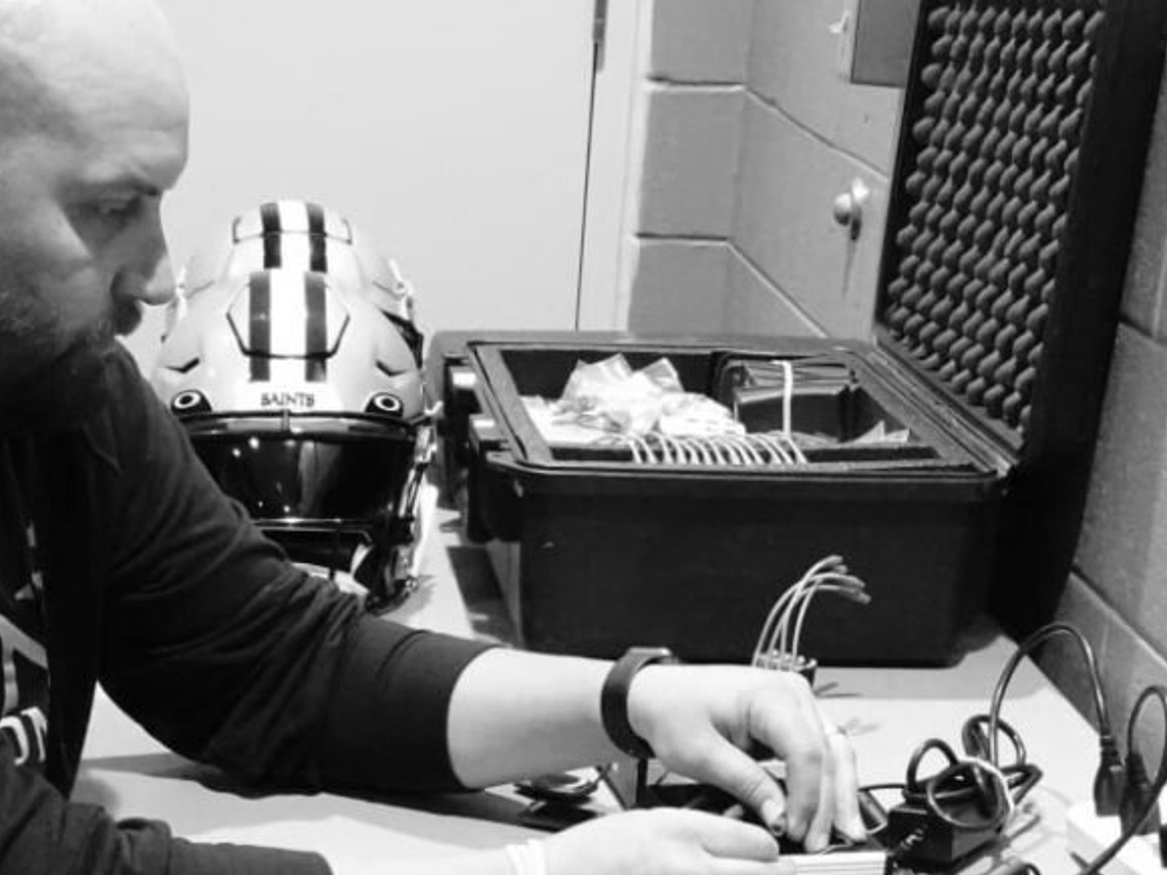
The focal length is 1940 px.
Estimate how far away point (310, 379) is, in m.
1.620
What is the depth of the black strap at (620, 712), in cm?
124.9
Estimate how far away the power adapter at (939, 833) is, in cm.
118.2
